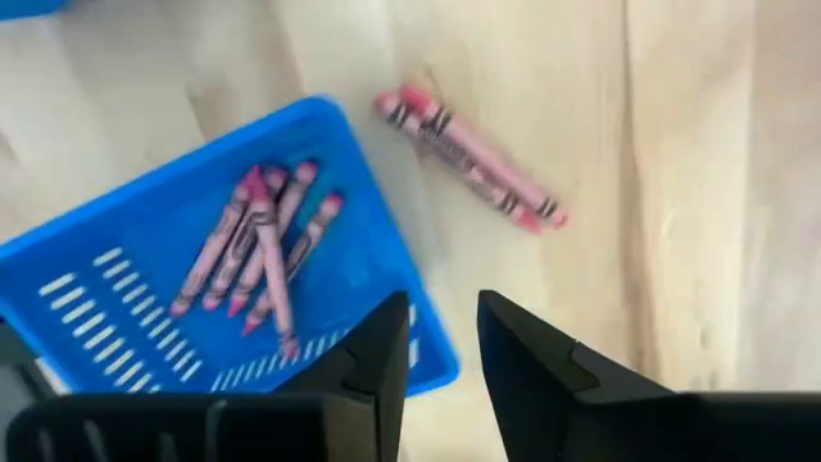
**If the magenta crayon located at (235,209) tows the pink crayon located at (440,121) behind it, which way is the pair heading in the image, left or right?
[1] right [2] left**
2

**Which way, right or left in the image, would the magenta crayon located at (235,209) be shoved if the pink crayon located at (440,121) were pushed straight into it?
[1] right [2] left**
2

